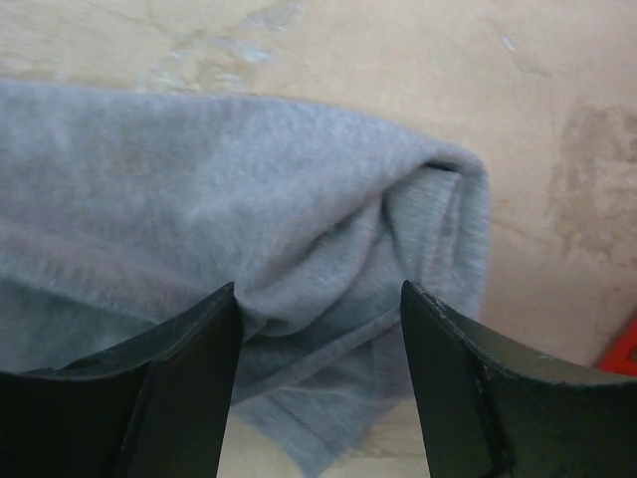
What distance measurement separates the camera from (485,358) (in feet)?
0.25

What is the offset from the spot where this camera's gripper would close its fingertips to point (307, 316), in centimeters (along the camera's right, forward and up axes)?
(-0.6, 0.0, -0.9)

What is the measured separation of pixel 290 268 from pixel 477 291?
80 mm

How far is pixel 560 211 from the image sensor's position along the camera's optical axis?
0.20m

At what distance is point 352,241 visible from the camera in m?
0.15

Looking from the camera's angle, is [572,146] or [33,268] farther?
[572,146]

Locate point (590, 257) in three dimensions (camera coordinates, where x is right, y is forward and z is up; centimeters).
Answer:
(14.0, 20.5, -0.7)

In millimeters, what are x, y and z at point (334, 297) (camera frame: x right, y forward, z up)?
(3, 151, -20)

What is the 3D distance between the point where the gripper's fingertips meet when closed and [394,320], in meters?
0.04

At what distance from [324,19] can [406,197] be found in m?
0.10

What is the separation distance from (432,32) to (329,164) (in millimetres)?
100

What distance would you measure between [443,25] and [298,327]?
0.16 m

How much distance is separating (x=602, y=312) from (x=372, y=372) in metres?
0.14

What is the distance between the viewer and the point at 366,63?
0.19 meters

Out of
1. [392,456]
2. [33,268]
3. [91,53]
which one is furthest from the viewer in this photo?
[392,456]

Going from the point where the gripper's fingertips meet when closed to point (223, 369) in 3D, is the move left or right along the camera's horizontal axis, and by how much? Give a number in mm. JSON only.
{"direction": "left", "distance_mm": 30}

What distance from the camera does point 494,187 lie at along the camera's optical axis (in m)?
0.20

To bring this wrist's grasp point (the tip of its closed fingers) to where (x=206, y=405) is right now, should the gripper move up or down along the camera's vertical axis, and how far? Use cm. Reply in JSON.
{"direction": "down", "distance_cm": 2.4}

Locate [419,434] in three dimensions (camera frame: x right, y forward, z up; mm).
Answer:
(49, 205, -100)

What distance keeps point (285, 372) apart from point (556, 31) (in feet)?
0.70

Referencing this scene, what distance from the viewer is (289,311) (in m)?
0.14

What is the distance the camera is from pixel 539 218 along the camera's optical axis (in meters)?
0.20

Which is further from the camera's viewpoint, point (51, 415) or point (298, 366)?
point (298, 366)

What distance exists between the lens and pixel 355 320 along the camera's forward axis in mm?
163

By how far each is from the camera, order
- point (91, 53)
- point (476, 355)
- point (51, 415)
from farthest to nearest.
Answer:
point (91, 53), point (476, 355), point (51, 415)

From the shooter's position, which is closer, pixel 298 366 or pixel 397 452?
pixel 298 366

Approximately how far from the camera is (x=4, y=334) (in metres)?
0.16
